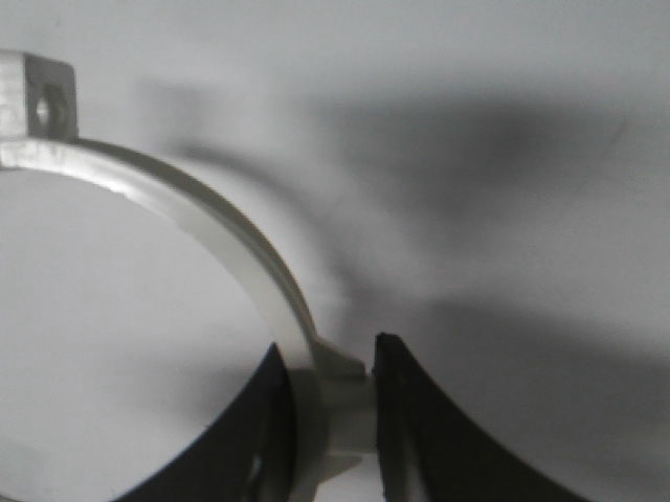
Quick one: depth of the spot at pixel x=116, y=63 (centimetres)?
14.7

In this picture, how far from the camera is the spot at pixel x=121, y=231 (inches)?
6.2

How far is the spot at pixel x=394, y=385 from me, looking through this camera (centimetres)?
9.1

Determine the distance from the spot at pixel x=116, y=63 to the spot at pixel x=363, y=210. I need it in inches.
3.2

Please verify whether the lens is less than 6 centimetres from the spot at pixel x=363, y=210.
nope

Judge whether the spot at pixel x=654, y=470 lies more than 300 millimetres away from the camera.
nope

